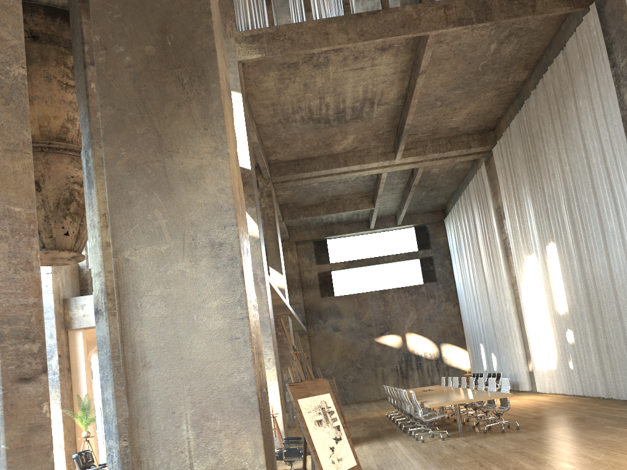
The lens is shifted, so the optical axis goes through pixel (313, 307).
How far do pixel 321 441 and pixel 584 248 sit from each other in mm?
11658

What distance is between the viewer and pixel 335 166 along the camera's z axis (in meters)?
19.3

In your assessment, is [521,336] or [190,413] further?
[521,336]

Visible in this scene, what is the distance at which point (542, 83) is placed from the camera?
571 inches

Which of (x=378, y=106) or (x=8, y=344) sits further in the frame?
(x=378, y=106)

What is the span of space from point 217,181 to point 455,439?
25.8ft

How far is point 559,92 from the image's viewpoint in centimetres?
1365

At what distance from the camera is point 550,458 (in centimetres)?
755

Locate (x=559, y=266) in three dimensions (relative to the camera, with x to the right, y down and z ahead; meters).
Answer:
(6.90, -1.16, 15.11)

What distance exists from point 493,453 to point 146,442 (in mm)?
5987

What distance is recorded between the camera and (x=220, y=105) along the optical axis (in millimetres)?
4671

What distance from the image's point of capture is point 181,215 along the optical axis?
180 inches

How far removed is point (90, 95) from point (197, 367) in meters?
3.55

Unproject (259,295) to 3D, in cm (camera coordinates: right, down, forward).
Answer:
(-115, -25, 1142)

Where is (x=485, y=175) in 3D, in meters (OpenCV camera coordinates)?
(6.48, -5.00, 20.32)

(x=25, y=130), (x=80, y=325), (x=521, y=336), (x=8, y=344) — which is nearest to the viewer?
(x=8, y=344)

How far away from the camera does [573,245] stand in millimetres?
14044

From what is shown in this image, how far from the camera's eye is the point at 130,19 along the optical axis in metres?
4.81

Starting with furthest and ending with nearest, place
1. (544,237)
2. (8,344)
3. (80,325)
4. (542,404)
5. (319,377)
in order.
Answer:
1. (544,237)
2. (542,404)
3. (80,325)
4. (319,377)
5. (8,344)

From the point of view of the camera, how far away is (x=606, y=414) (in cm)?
1108

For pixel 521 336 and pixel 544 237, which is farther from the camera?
pixel 521 336

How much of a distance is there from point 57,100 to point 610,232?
11.3 metres

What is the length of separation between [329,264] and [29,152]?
24617mm
